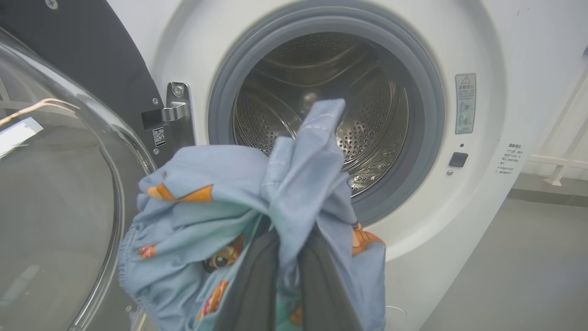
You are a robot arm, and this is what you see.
How far back from the lens is point (451, 199)? Measure in centimeters. Number only.
34.9

Point (469, 280) nearer to the lens than point (145, 160)? Return a boolean.
false

How far from point (439, 218) is point (469, 280)? Measure in centimeters. Number only.
52.4

What depth would a depth sensor at the camera report for point (439, 218)? Measure in centimeters. Number only.
35.9

